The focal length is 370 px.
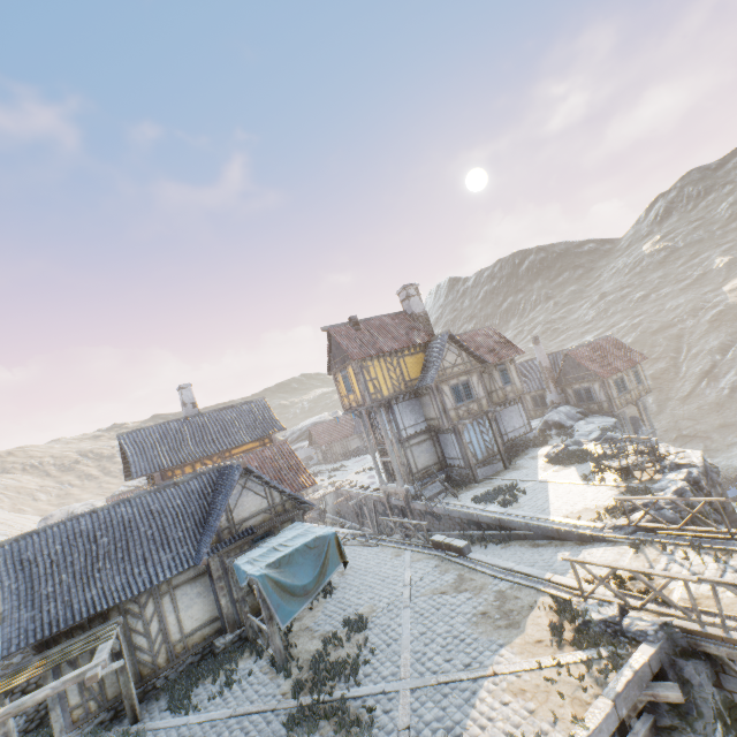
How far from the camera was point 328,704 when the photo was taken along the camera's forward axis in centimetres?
968

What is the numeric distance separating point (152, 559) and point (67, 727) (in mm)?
4699

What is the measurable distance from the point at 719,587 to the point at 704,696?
264 cm

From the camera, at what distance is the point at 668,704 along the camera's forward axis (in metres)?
7.95

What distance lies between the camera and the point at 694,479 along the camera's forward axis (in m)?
15.2

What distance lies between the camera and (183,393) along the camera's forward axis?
26.8 meters

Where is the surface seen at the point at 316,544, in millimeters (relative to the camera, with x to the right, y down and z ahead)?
(-1877, 6292, 13203)

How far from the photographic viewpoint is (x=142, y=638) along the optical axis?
12750mm

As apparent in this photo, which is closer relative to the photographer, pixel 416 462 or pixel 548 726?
pixel 548 726

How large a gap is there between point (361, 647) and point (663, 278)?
98.0m

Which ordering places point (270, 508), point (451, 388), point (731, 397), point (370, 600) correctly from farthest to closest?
point (731, 397), point (451, 388), point (270, 508), point (370, 600)

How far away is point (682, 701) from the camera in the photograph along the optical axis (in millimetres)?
7473

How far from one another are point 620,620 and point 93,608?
15435mm

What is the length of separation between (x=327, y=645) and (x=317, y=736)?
3321 millimetres

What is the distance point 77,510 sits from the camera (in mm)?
48500

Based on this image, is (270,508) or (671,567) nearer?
(671,567)

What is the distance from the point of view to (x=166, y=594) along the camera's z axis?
13453mm

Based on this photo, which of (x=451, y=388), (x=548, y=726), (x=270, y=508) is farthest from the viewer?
(x=451, y=388)

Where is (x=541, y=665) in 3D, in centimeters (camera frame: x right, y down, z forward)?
(412, 705, 876)

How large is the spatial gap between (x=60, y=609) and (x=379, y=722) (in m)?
10.5

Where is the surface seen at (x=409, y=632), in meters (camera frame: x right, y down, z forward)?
(1.27, 8.20, 11.44)

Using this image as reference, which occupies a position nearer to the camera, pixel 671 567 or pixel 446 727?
pixel 446 727

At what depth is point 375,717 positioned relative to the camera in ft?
28.9
